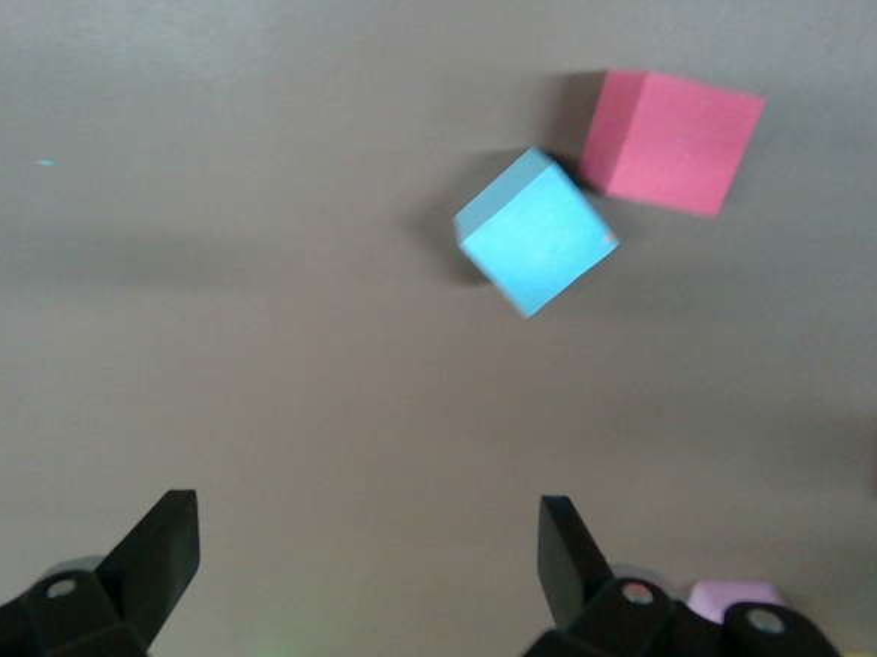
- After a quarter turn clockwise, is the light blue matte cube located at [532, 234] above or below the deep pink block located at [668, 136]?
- Above.
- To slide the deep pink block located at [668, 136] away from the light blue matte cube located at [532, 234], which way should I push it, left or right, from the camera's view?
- Right.
